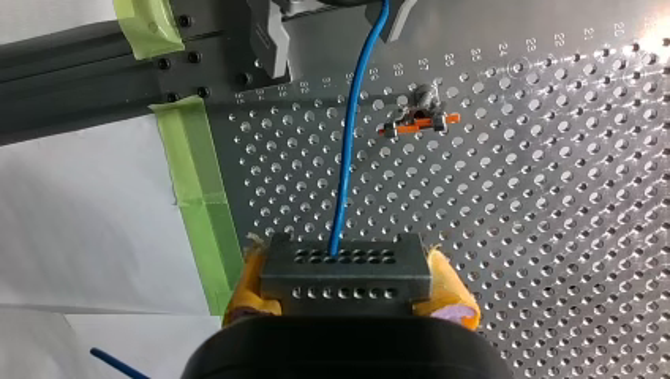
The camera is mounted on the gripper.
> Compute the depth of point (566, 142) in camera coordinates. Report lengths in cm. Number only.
37.4
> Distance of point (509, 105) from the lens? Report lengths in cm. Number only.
37.6
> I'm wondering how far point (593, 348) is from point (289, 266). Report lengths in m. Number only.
0.399
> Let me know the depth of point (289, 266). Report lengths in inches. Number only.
4.6
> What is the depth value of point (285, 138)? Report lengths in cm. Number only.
41.9
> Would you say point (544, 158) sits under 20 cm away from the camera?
no
